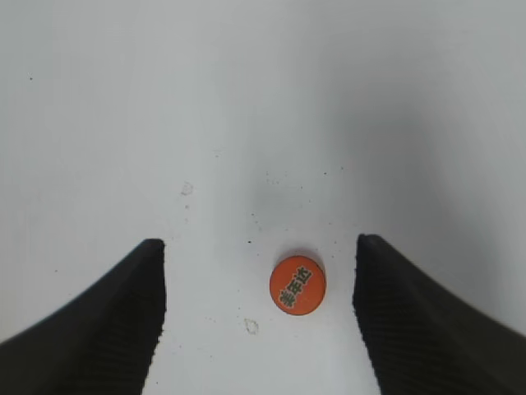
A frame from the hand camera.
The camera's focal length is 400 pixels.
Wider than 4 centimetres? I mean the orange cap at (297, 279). No.
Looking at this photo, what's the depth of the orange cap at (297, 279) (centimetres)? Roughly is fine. Around 20 centimetres.
